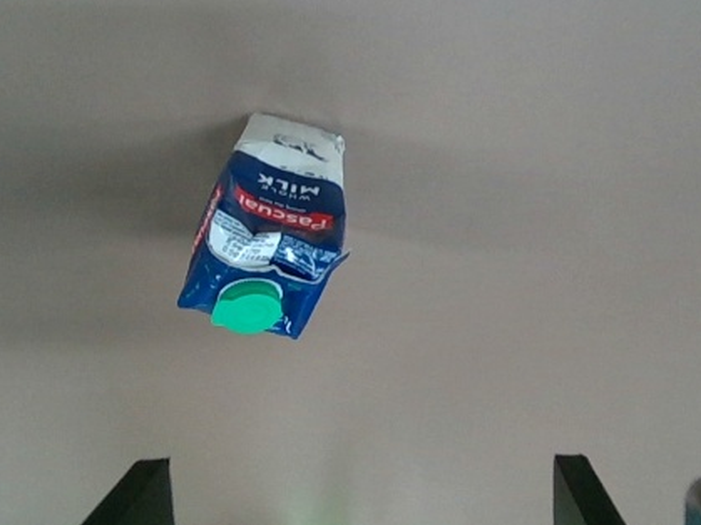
<question>Is pixel (291, 132) less than 60 centimeters away from where the picture was taken? True or false?</question>
<answer>True</answer>
<question>Is pixel (69, 198) less than 70 centimeters away from where the picture was taken? True or false?</question>
<answer>True</answer>
<question>Is pixel (171, 7) less than 100 centimeters away from where the picture was taken? True or false?</question>
<answer>True</answer>
